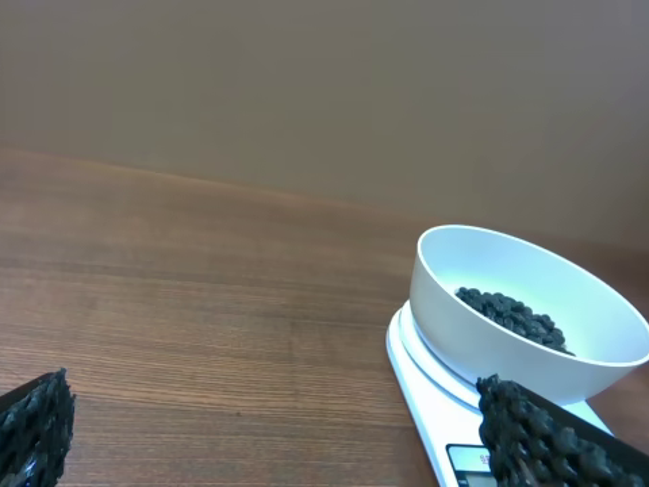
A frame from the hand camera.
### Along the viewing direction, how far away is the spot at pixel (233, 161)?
That's 59.4 centimeters.

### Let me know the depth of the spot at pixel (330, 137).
About 59.9 centimeters from the camera.

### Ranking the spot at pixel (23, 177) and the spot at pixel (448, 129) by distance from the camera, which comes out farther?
That would be the spot at pixel (448, 129).

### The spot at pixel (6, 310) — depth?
Estimated at 30.9 centimeters.

